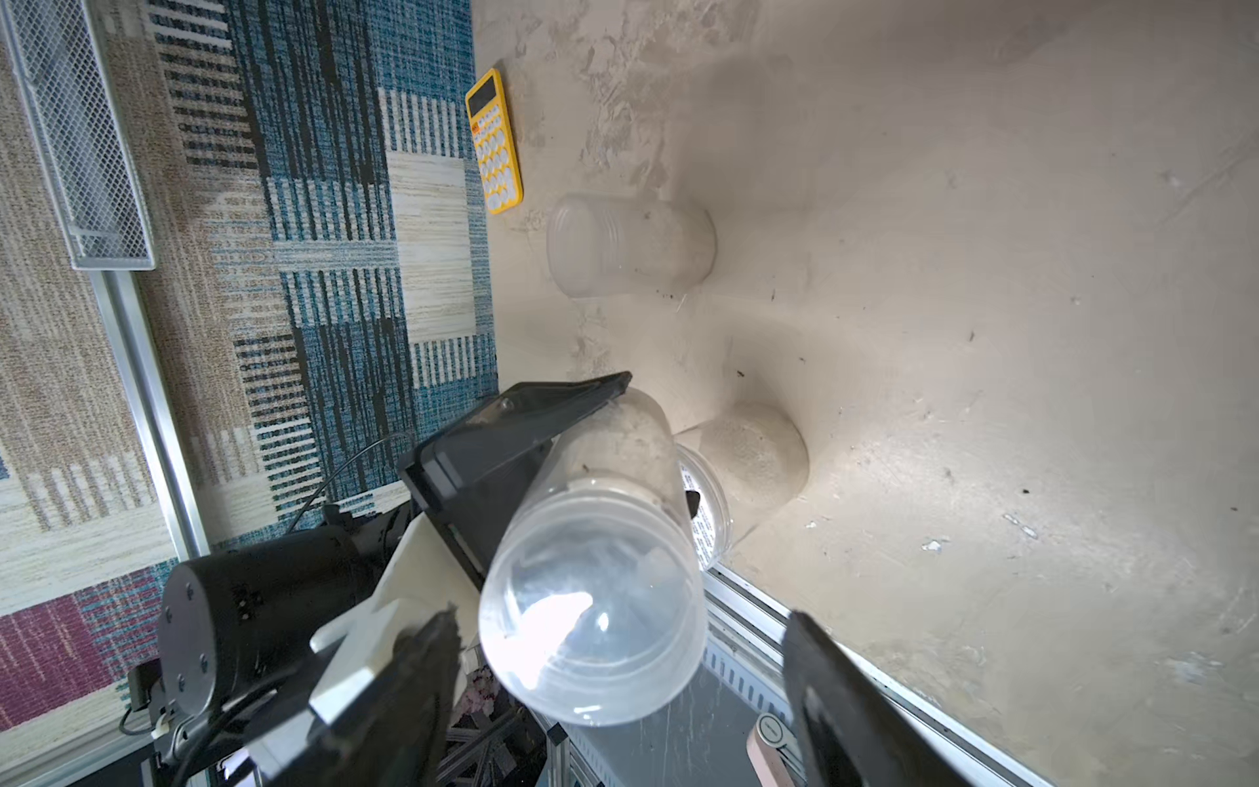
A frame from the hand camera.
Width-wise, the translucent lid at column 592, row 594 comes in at 5.4 centimetres.
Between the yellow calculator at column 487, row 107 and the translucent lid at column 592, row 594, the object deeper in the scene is the yellow calculator.
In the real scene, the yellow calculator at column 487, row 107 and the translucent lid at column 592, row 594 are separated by 59.4 centimetres, point to point.
